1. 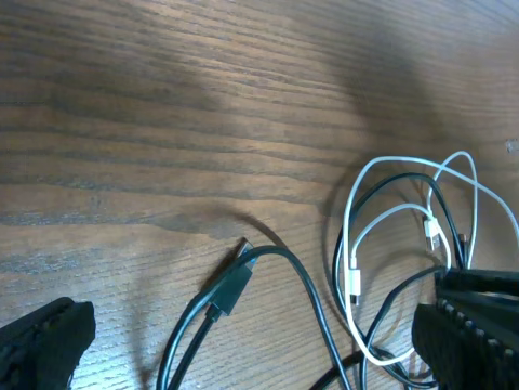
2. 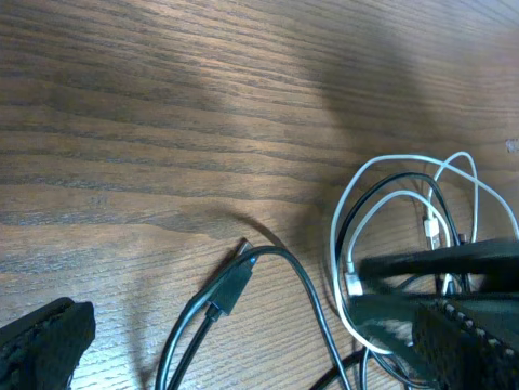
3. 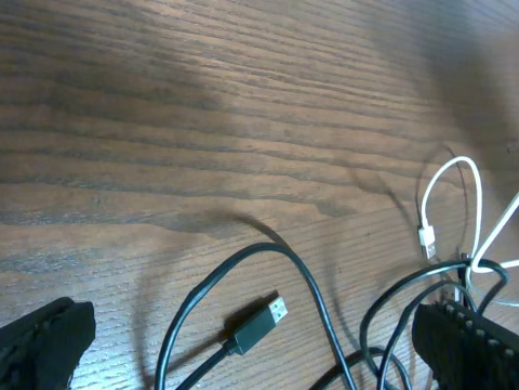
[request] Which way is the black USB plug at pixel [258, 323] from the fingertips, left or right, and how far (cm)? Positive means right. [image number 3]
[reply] +0.3
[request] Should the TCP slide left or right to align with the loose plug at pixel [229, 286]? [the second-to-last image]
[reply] left
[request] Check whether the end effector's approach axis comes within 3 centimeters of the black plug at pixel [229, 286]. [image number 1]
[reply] no
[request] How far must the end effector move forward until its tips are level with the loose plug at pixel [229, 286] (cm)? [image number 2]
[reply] 7.7
